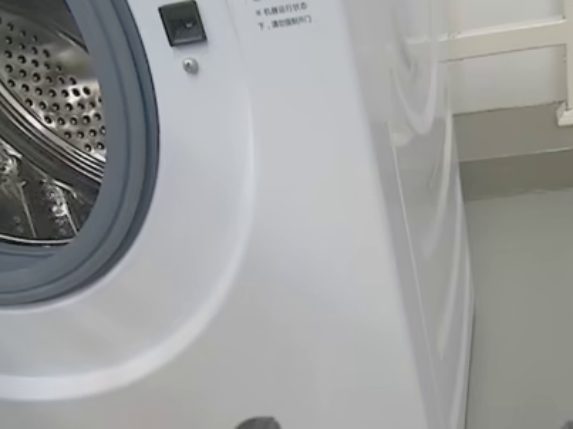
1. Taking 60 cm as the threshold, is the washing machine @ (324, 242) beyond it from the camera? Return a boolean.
false
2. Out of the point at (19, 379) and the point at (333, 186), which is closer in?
the point at (333, 186)
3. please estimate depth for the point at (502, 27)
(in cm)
approx. 113.2 cm
